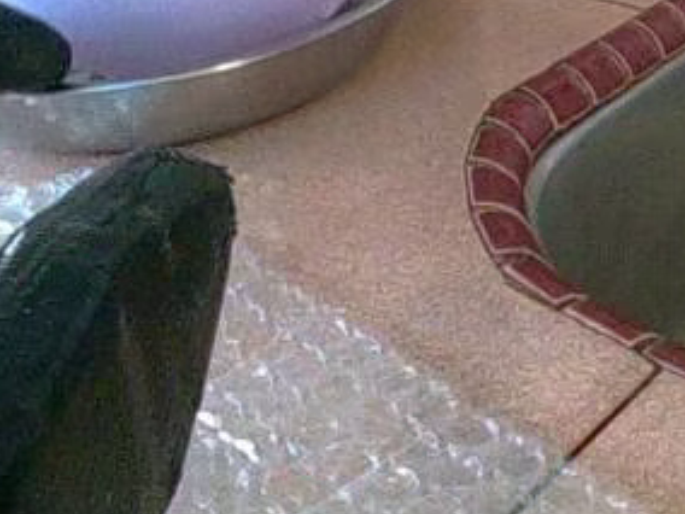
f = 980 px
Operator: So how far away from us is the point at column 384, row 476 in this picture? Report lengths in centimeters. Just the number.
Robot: 17.7
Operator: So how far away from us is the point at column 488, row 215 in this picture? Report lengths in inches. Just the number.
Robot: 9.4
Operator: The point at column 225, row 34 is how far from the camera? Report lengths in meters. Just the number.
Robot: 0.273
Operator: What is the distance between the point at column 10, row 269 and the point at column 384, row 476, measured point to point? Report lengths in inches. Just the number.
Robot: 4.5
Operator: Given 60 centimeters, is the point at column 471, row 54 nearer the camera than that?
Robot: Yes.
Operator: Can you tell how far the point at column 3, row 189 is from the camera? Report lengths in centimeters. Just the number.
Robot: 28.8
